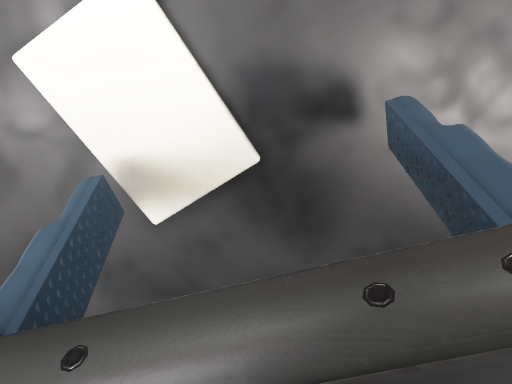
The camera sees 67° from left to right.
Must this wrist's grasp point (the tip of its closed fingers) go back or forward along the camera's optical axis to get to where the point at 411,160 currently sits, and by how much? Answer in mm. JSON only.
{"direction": "back", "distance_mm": 28}

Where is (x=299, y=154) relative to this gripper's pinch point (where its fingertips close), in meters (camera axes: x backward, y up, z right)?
(-0.022, 0.004, 0.024)

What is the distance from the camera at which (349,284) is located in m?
0.06

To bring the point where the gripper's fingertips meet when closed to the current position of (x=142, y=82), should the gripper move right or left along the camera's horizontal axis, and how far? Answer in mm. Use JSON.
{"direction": "left", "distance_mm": 41}

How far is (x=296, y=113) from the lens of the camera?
16.7 centimetres

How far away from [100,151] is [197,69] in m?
0.06

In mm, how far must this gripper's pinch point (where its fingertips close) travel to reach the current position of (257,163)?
24

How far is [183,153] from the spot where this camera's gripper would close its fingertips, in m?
0.03

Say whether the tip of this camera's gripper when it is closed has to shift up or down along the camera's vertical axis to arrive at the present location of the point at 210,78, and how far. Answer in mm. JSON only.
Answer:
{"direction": "up", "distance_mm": 35}

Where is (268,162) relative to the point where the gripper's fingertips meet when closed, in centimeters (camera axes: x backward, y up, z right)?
(-2.3, 0.1, 1.0)

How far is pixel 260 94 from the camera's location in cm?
16.3

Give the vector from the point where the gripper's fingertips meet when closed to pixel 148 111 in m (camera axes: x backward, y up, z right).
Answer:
(-0.007, 0.021, -0.040)

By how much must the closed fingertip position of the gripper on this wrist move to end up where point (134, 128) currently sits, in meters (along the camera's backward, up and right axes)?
(-0.010, 0.014, -0.047)

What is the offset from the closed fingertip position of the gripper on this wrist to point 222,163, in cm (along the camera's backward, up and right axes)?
(-1.7, 0.0, -1.0)

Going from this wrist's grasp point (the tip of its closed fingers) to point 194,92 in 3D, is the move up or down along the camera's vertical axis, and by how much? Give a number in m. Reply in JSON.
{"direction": "up", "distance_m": 0.028}

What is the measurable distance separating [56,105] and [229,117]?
0.231 feet

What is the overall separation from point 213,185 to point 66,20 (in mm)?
86

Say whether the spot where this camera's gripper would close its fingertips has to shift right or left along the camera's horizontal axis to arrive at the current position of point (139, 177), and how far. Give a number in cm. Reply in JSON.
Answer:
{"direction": "left", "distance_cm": 4.7}

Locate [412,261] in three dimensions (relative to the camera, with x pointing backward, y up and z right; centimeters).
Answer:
(-6.2, -1.1, 2.5)

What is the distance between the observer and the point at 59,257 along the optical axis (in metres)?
0.11
